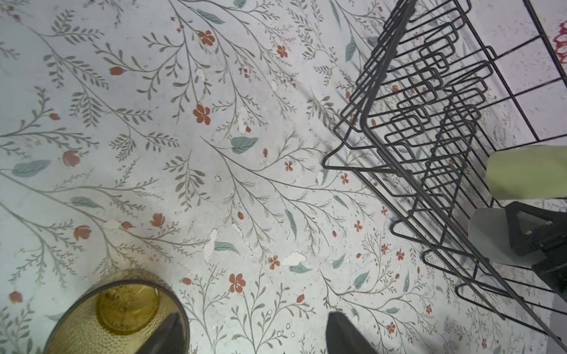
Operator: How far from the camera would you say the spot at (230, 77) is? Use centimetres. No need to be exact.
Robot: 26
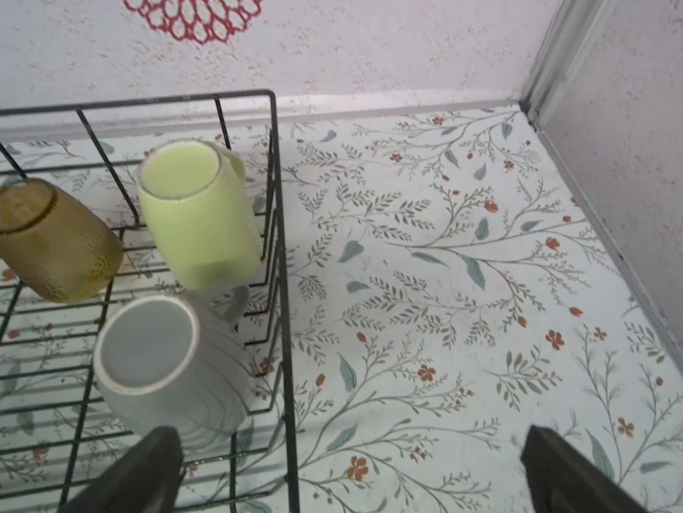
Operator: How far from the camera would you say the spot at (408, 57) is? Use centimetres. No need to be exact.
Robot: 47
